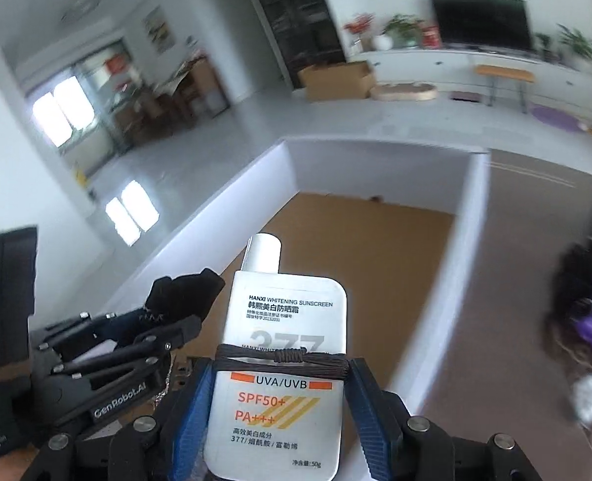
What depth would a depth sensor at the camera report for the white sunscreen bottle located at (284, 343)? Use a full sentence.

The white sunscreen bottle located at (284, 343) lies at roughly 11.5cm from the camera.

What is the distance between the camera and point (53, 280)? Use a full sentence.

Point (53, 280) sits 154.2cm from the camera.

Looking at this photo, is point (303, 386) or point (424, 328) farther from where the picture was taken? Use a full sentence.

Comparing point (303, 386) with point (424, 328), the object at greater depth is point (424, 328).

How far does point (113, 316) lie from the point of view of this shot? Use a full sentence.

The camera sees point (113, 316) at a depth of 19.4cm.

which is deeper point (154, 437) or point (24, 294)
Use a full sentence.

Comparing how far point (154, 437) and point (24, 294) are from the camera, the farther is point (24, 294).

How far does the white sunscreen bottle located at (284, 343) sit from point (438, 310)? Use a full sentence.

Point (438, 310) and the white sunscreen bottle located at (284, 343) sit about 11.9cm from each other.

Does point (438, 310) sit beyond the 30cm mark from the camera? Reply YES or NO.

NO

